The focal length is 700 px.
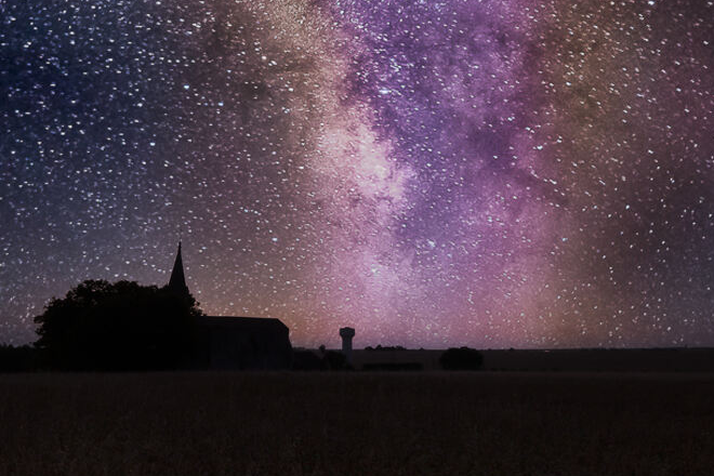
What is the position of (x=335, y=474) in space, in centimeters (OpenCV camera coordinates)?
(-25, 278, 814)

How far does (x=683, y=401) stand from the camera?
2286 centimetres

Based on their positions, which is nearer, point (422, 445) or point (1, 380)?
point (422, 445)

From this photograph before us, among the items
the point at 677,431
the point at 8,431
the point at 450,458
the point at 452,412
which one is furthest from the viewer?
the point at 452,412

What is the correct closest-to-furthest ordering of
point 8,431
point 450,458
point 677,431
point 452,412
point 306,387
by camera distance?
point 450,458 → point 8,431 → point 677,431 → point 452,412 → point 306,387

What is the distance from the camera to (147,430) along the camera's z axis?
1260cm

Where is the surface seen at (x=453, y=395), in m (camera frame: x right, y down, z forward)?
(3.37, 5.57, 24.61)

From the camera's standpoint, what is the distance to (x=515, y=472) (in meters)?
8.58

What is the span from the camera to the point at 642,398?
24162 mm

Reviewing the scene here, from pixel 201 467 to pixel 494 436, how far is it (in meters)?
5.64

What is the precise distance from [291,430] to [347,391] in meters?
12.9

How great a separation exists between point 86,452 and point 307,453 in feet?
10.1

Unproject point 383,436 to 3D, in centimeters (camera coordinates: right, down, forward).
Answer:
(45, 345, 1205)

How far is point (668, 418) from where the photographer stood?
55.8 ft

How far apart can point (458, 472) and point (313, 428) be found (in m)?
5.14

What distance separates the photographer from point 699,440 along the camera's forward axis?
12.5m

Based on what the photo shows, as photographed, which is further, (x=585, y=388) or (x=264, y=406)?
(x=585, y=388)

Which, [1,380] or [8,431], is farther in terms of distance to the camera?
[1,380]

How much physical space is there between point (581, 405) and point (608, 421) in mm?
5073

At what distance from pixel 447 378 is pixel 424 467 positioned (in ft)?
112

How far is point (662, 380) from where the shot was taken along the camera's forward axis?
134 feet

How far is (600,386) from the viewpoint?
31.5 meters

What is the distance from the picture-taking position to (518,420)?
1516 centimetres
